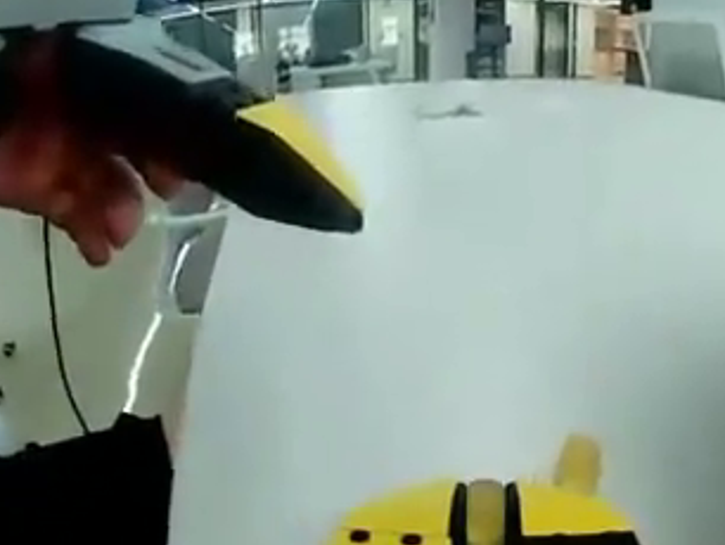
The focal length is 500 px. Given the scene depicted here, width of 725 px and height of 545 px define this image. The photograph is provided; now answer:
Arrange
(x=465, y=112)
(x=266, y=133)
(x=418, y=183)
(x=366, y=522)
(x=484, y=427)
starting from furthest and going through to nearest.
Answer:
(x=465, y=112) → (x=418, y=183) → (x=484, y=427) → (x=266, y=133) → (x=366, y=522)

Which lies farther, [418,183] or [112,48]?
[418,183]

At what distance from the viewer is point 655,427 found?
131 mm

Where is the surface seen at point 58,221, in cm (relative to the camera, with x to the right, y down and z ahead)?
(-12.1, -1.7, 16.9)

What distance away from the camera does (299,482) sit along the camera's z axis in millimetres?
137

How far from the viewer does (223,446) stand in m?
0.15

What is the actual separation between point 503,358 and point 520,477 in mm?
59

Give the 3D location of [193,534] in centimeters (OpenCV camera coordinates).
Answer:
(-5.1, 7.1, 12.1)

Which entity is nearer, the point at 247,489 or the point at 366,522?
the point at 366,522

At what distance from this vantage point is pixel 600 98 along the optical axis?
980 mm

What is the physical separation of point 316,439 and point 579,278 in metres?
0.15

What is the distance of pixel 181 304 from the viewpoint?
3.455 ft

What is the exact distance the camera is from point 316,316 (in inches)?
8.84

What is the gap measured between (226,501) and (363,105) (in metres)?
0.94

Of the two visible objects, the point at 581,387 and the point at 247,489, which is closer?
the point at 247,489

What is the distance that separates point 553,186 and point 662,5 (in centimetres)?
329.4

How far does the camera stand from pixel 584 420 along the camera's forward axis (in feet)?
0.46

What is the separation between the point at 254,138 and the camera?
0.420 feet

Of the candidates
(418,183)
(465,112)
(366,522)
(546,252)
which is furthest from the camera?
(465,112)

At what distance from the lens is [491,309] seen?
21.3 centimetres

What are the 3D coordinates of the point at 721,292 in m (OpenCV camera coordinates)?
(0.169, 0.012, 0.194)

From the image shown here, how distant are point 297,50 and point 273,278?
6.77 meters

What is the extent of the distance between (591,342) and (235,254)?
0.21m
